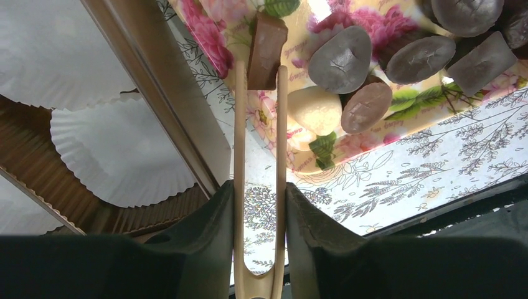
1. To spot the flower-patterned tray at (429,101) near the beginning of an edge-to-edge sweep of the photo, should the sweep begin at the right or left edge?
right
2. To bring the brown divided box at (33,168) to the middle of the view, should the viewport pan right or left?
left
